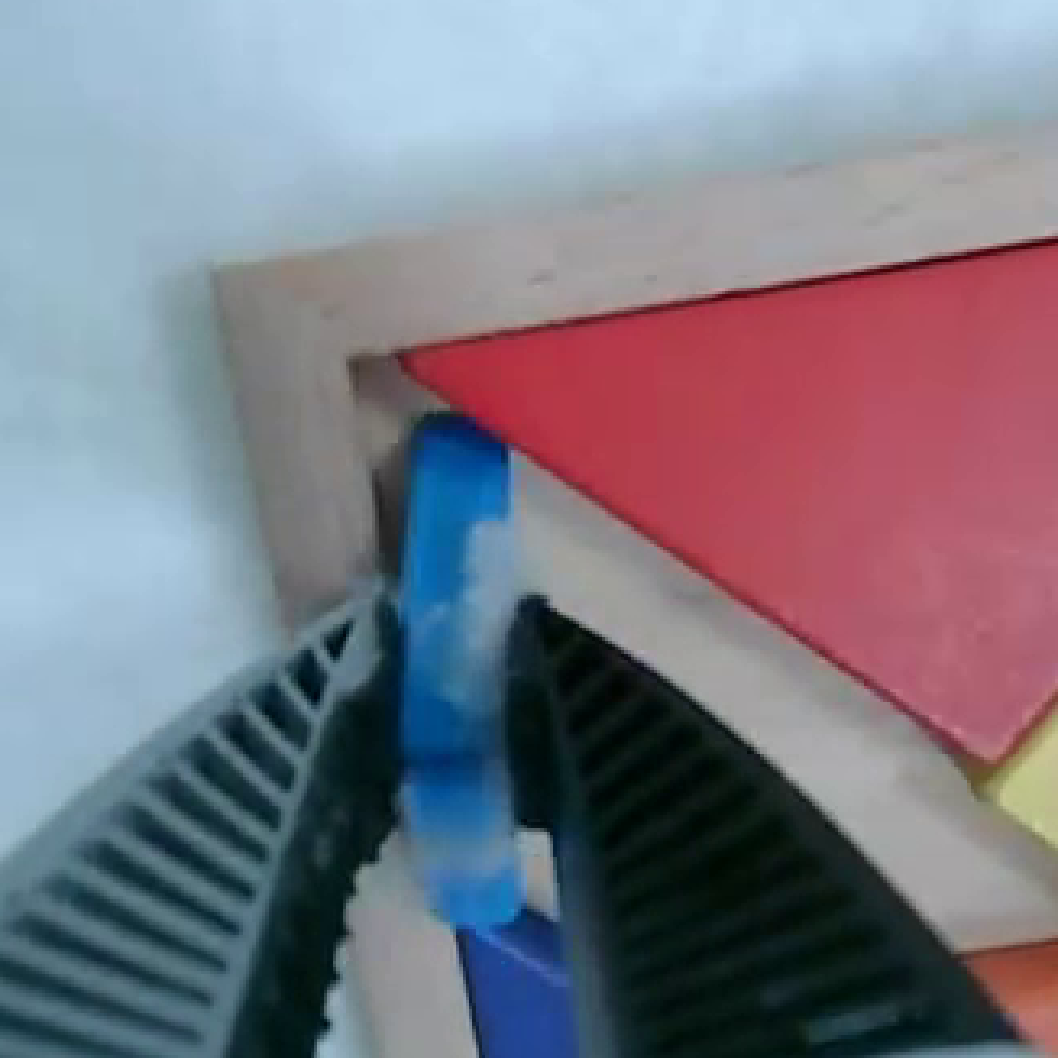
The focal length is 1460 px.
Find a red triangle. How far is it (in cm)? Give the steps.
Pixel: (943, 464)
Endpoints: (945, 263), (1024, 728)
Apparent size = √((1024 - 945)² + (728 - 263)²) = 472 px
Real size ≈ 4.6 cm
Depth = focal length × real size / apparent size = 1460 × 4.6 / 472 = 14.2 cm
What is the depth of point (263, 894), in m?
0.093
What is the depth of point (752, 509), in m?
0.133
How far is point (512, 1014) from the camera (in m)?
0.145
